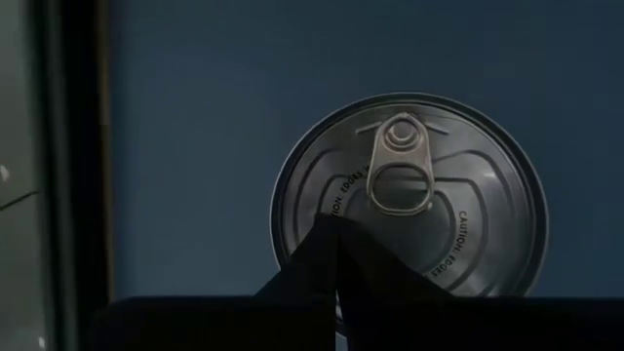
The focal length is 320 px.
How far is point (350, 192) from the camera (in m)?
0.118
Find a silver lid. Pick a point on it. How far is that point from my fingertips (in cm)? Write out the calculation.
Where the fingertips would meet: pixel (343, 233), depth ≈ 11.0 cm
Silver lid: pixel (471, 243), depth ≈ 11.7 cm
Forward = object depth − fingertip depth = 11.7 − 11.0 = 0.7 cm
Right of the fingertips ≈ 4.8 cm
Down from the fingertips ≈ 0.5 cm
Total distance = √(forward² + right² + down²) = √(0.7² + 4.8² + 0.5²) = 4.9 cm
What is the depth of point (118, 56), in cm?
13.3
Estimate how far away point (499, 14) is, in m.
0.105
